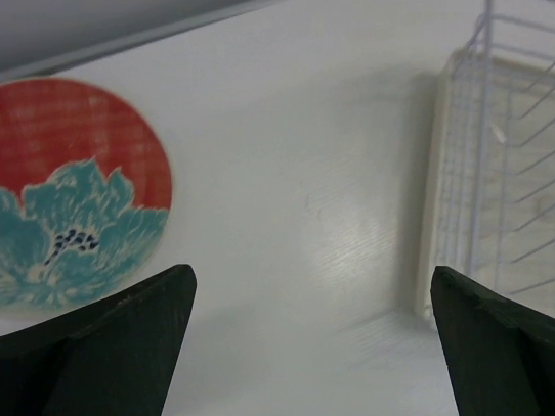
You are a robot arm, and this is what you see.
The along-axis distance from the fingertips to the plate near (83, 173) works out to 19.2 cm.
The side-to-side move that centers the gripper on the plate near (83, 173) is 22.0 cm to the left.
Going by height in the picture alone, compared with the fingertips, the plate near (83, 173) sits higher.
